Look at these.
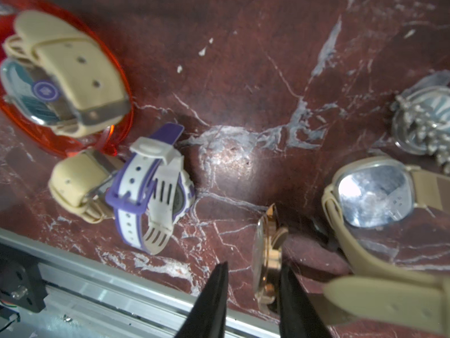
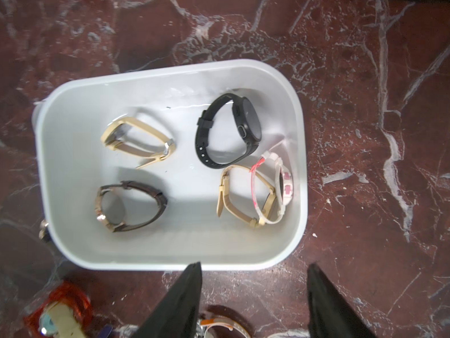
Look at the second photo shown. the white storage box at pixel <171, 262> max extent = 24.7 cm
